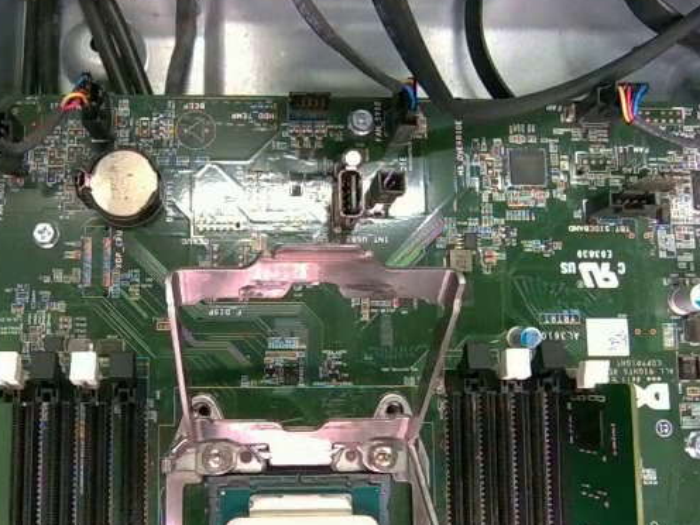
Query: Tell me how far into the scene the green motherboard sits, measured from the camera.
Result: Estimated at 6.7 in.
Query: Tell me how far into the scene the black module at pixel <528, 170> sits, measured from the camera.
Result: Estimated at 6.8 in.
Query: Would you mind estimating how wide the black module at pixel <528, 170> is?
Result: Maybe 0.5 in.
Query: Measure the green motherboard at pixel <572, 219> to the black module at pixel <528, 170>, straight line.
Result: roughly 0.8 in
